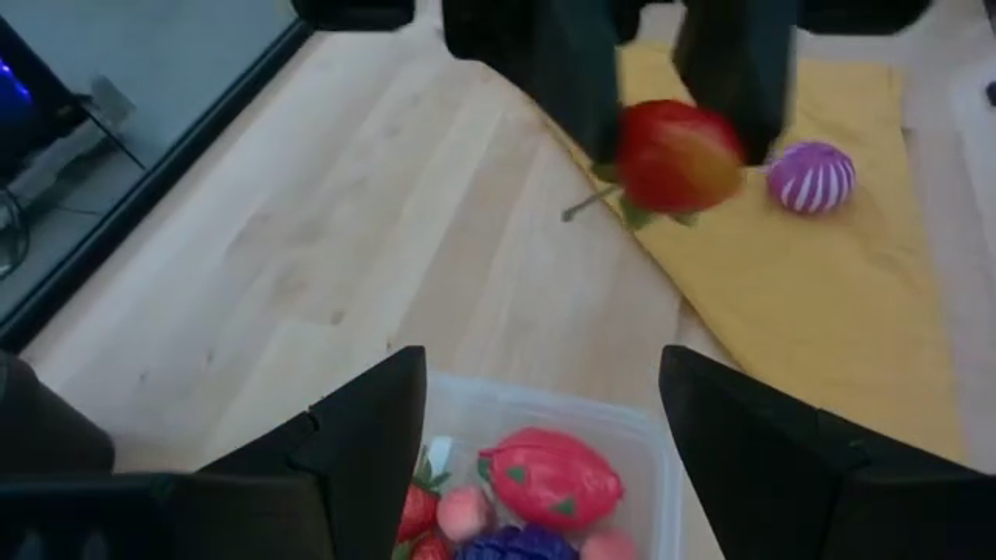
Input: To close the gap between the strawberry at (424, 489) and the pink wrinkled toy ball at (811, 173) by moving only the pink wrinkled toy ball, which way should the arm slide it in the image, left or right?
1: right
2: left
Output: 2
Input: When a scanner sweeps this picture from top to bottom, does it reach the pink wrinkled toy ball earlier than the strawberry at (424, 489)?
1: yes
2: no
Output: 1
Input: Should a hand pushing the pink wrinkled toy ball toward the gripper rest on its right side, camera's view?
1: no
2: yes
Output: 2
Input: Trimming the picture strip by strip from its top, does the strawberry at (424, 489) survive longer than the pink wrinkled toy ball?
1: yes
2: no
Output: 1
